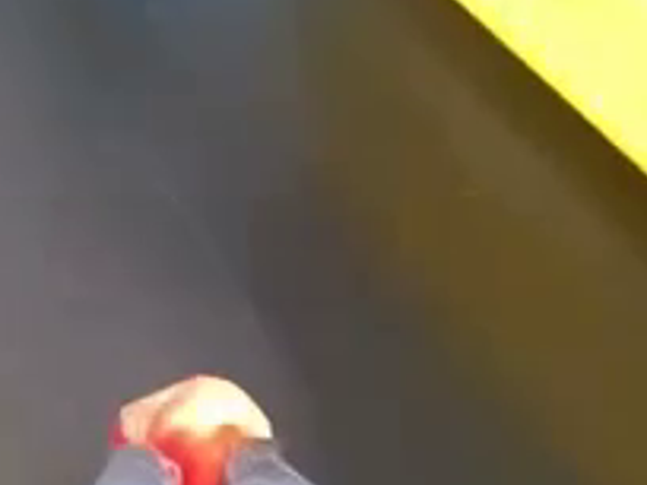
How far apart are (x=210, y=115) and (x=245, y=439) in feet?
0.271

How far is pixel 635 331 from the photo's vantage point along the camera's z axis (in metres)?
0.161

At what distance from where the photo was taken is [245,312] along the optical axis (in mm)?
159

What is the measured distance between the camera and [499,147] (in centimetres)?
17.8

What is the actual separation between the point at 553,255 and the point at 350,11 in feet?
0.194

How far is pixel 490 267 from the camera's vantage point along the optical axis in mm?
166

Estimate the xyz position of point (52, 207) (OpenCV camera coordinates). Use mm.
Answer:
(-45, -6, 168)

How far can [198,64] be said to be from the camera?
0.611 ft

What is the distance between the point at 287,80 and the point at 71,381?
6.7 centimetres

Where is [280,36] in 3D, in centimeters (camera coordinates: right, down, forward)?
(-0.9, -3.7, 19.1)

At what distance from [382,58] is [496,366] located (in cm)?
6.1

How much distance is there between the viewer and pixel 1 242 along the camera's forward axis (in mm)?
164

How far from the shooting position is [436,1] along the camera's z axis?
0.195 m

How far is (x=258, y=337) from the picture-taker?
0.515ft

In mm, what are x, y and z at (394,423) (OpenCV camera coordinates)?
(9, 26, 151)

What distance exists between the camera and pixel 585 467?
0.488ft
